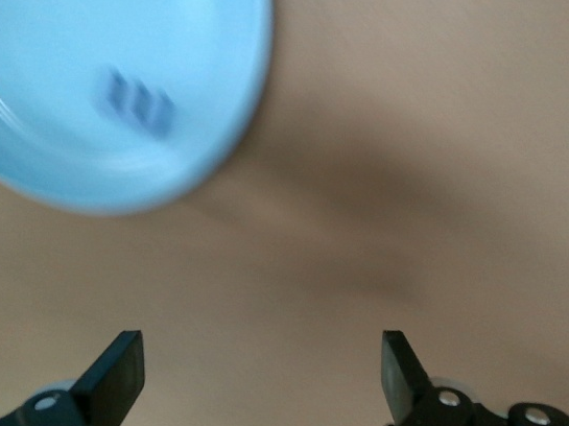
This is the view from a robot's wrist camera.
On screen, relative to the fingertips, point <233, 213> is higher.
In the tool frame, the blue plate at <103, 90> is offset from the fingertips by 9cm to the left, 11cm up and 5cm forward.
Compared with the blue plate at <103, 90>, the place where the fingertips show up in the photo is lower.
